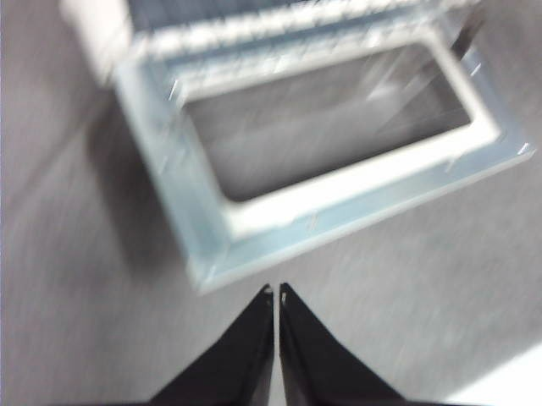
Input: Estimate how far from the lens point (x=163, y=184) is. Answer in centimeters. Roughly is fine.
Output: 24cm.
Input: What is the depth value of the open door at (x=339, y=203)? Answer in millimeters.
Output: 267mm.
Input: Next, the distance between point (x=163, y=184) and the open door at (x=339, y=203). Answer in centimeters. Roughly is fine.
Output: 12cm.
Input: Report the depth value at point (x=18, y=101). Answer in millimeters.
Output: 279mm.
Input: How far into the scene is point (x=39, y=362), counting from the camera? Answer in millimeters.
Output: 235mm.
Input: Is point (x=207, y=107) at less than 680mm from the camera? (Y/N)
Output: Y.
